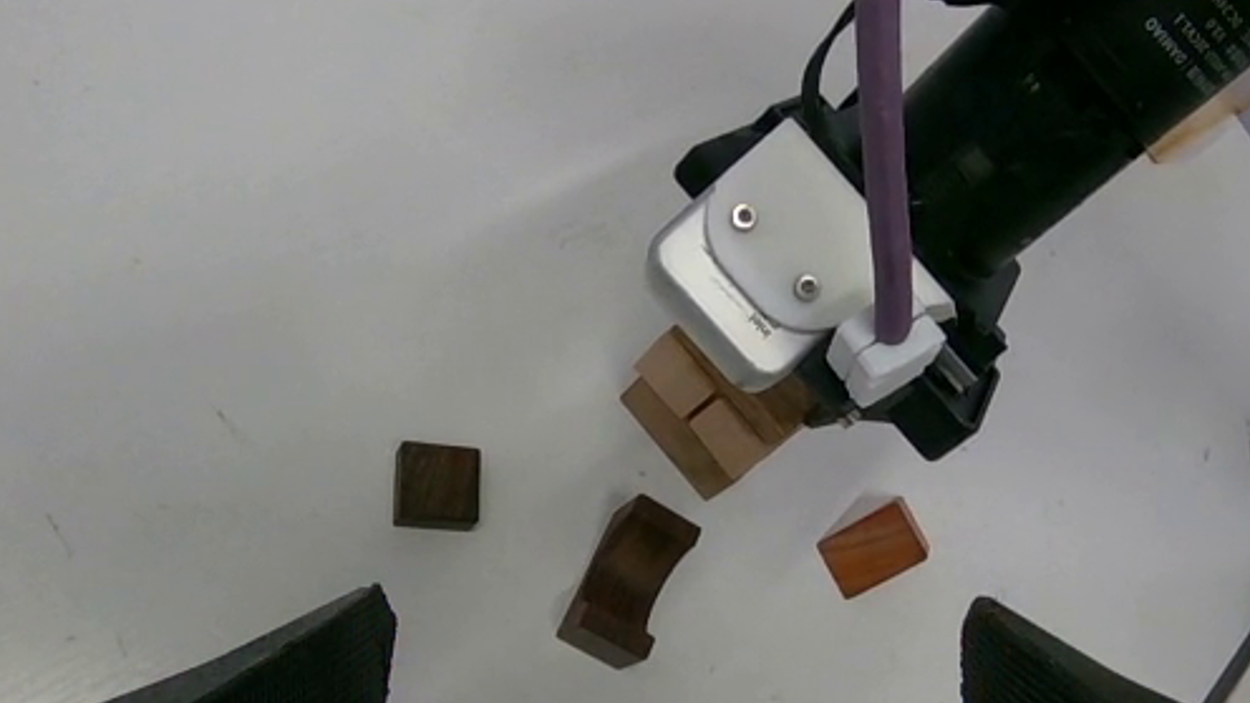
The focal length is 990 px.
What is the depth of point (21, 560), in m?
0.315
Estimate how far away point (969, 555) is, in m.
0.496
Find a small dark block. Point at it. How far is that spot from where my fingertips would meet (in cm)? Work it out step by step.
Where the fingertips would meet: at (670, 610), depth ≈ 14.9 cm
Small dark block: at (437, 474), depth ≈ 37.1 cm
Forward = object depth − fingertip depth = 37.1 − 14.9 = 22.2 cm
Right of the fingertips ≈ -9.6 cm
Down from the fingertips ≈ -2.4 cm
Straight-line distance = √(forward² + right² + down²) = √(22.2² + (-9.6)² + (-2.4)²) = 24.3 cm
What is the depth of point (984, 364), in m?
0.266
